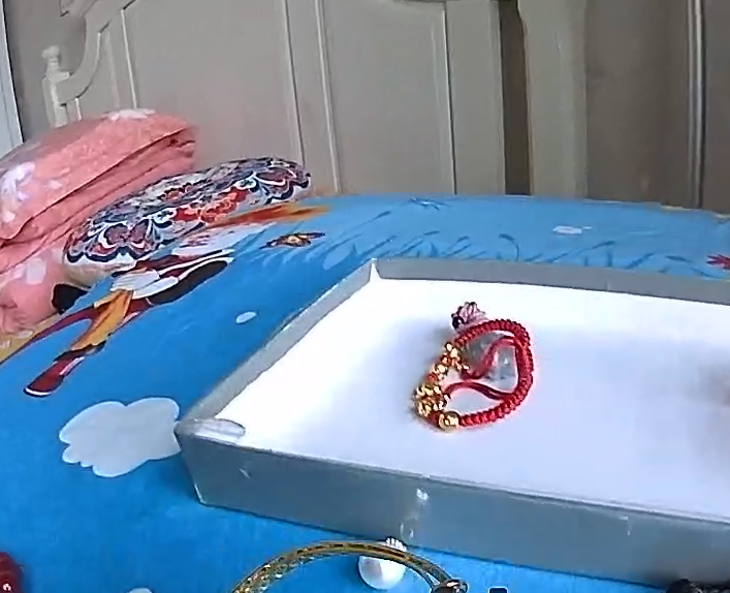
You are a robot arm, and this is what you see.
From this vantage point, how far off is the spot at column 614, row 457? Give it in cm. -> ~20.8 cm.
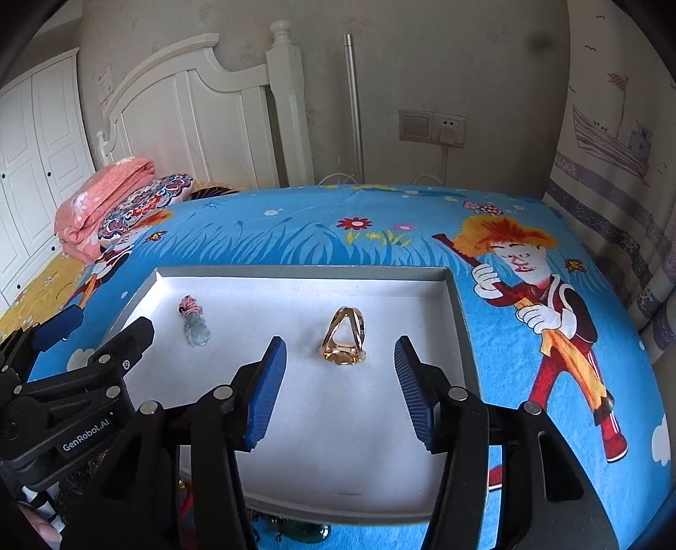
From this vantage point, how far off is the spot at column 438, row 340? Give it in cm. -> ~17.6 cm.
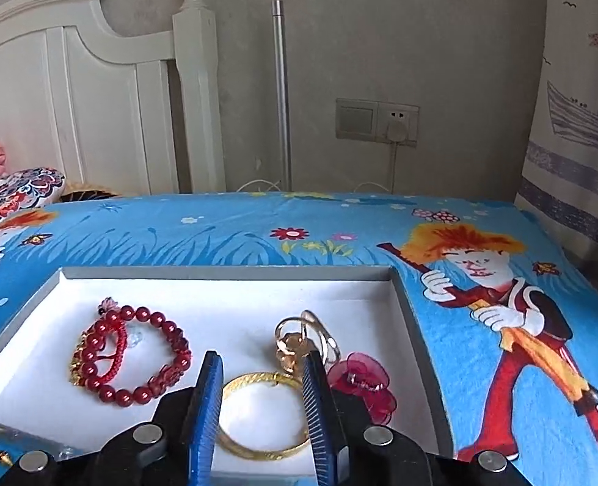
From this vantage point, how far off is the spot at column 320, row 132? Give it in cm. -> ~80.3 cm.
